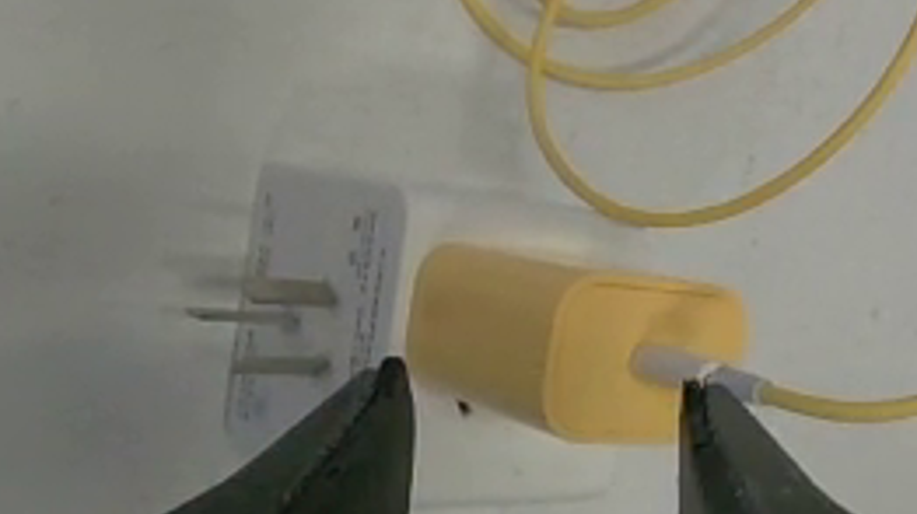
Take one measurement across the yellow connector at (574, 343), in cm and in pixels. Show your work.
True span ≈ 2.6 cm
Endpoints: (559, 434), (586, 272)
Apparent span = √((586 − 559)² + (434 − 272)²) = 164 px
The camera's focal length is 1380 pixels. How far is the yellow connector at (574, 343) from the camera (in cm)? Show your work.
Distance = focal length × true span / apparent span = 1380 × 2.6 / 164 = 21.9 cm
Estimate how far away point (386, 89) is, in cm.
30.1
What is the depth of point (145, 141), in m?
0.269
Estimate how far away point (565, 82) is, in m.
0.332
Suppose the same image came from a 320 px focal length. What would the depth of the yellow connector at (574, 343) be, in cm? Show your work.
Distance = focal length × true span / apparent span = 320 × 2.6 / 164 = 5.1 cm
